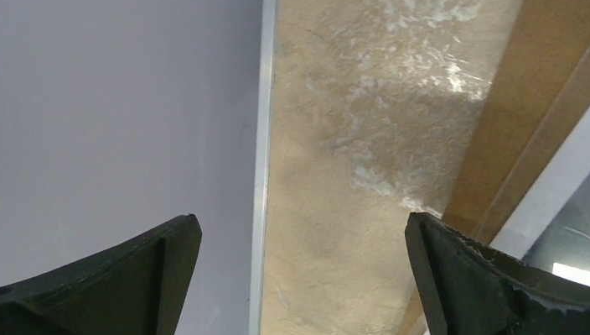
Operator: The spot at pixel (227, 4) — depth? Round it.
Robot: 19 cm
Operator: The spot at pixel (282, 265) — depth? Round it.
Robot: 22 cm
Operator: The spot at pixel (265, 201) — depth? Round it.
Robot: 21 cm
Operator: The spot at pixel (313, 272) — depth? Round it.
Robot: 20 cm
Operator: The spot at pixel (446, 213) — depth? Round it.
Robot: 15 cm
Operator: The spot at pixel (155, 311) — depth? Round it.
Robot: 11 cm
